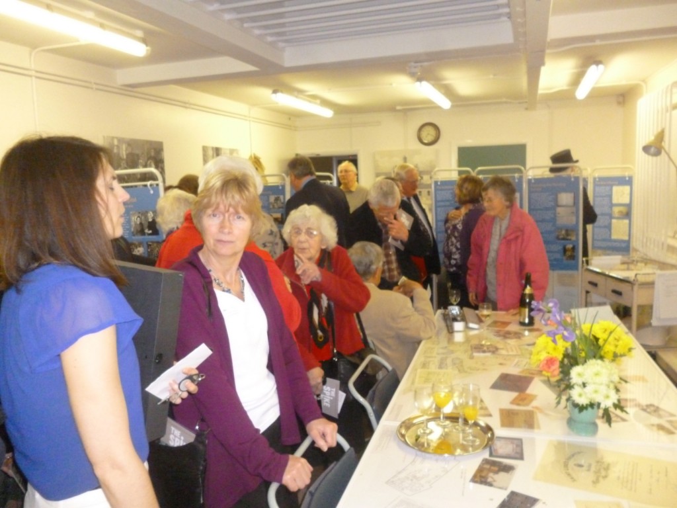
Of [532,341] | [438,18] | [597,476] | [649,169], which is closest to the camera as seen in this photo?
[597,476]

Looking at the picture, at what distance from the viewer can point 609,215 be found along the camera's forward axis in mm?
6043

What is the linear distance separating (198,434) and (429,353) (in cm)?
146

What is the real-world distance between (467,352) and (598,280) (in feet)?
8.09

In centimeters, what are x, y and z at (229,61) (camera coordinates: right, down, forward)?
(-106, -186, 516)

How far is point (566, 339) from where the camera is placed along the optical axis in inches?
71.6

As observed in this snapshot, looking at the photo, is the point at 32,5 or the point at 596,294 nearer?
the point at 32,5

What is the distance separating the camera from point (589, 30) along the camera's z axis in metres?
4.47

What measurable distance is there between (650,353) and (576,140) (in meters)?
5.55

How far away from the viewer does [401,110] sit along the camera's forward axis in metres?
9.53

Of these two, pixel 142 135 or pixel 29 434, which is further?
pixel 142 135

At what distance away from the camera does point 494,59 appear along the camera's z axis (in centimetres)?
567

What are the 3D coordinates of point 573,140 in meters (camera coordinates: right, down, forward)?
(3.92, -1.89, 8.90)

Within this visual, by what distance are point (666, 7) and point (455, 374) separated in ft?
12.3

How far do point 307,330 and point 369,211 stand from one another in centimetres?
181

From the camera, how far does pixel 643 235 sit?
6.22m

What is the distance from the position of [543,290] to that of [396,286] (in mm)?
1001

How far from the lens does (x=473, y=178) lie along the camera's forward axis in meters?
4.87

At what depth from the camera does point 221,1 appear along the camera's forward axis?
3.47 m

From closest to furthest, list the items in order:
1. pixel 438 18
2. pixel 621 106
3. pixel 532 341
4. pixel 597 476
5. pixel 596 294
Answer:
pixel 597 476 < pixel 532 341 < pixel 438 18 < pixel 596 294 < pixel 621 106

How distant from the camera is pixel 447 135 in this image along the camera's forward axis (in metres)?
9.46

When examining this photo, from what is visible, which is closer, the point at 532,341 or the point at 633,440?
the point at 633,440

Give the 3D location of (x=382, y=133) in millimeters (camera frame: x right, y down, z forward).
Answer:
(805, -2208, 9773)
